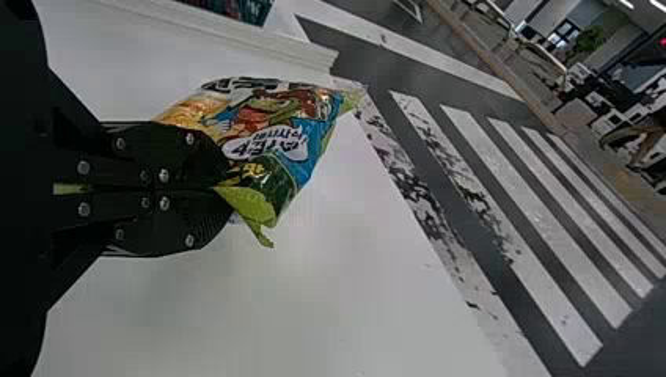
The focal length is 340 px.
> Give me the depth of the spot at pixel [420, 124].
273 cm
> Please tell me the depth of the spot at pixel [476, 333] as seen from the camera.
43 cm
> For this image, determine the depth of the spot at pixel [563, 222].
302 cm
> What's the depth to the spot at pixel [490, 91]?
482 cm
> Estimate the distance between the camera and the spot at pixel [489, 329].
161 cm
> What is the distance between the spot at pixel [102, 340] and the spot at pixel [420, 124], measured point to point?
270 cm
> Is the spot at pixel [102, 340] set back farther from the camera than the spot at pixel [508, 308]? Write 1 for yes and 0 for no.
0
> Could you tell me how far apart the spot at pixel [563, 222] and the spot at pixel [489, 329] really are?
195 cm
